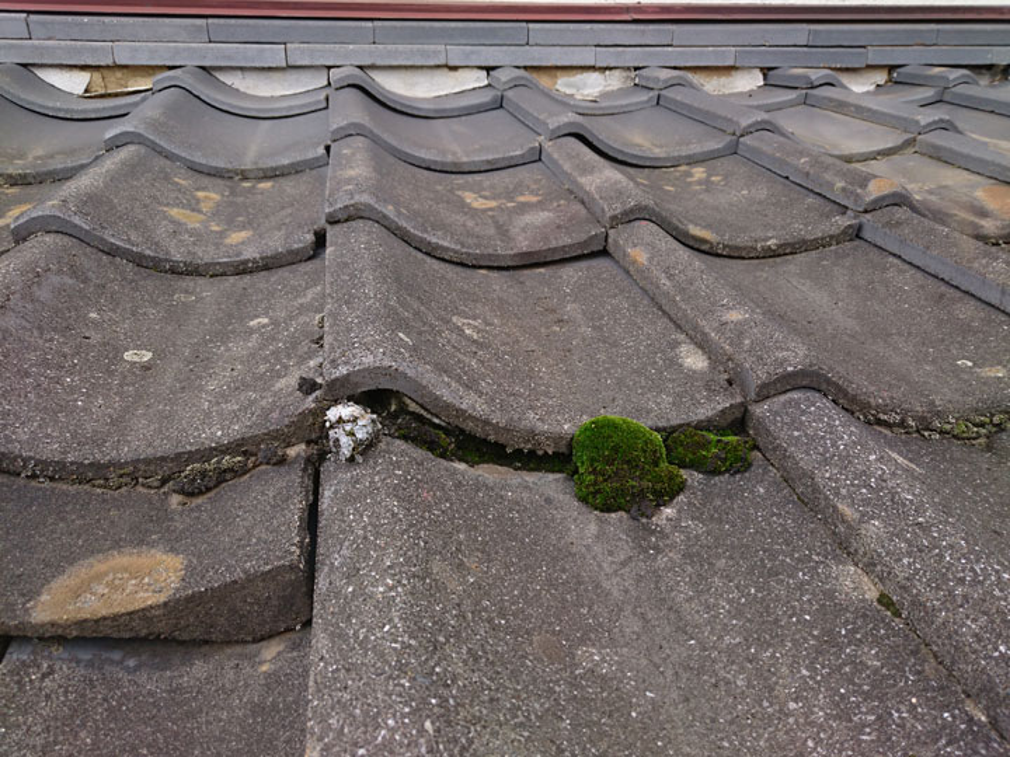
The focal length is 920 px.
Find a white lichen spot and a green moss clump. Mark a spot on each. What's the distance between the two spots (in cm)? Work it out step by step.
White lichen spot: at (351, 429), depth ≈ 61.4 cm
Green moss clump: at (622, 466), depth ≈ 64.9 cm
Difference in the image plane ≈ 18.7 cm
Depth difference = 64.9 - 61.4 = 3.5 cm
Total distance = √(difference in the image plane² + depth difference²) = √(18.7² + 3.5²) = 19.0 cm
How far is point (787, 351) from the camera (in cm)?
71.6
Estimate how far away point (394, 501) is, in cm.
57.5
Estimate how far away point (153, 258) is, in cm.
89.0
